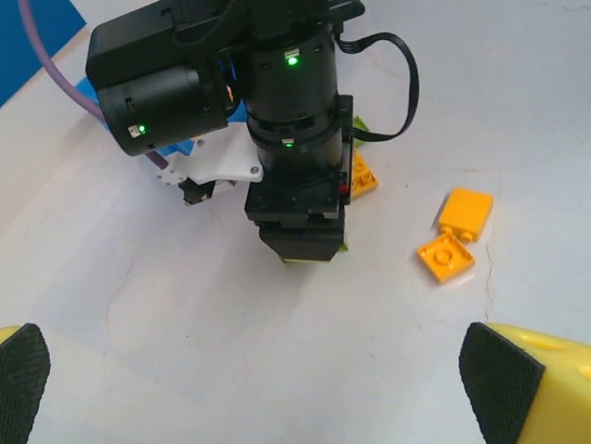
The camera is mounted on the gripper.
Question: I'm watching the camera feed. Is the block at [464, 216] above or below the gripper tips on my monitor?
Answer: above

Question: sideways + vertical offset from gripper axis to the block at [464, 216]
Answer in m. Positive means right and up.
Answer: 0.177, -0.099

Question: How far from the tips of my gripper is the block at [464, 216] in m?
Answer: 0.310

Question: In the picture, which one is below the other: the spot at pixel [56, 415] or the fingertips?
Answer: the spot at pixel [56, 415]

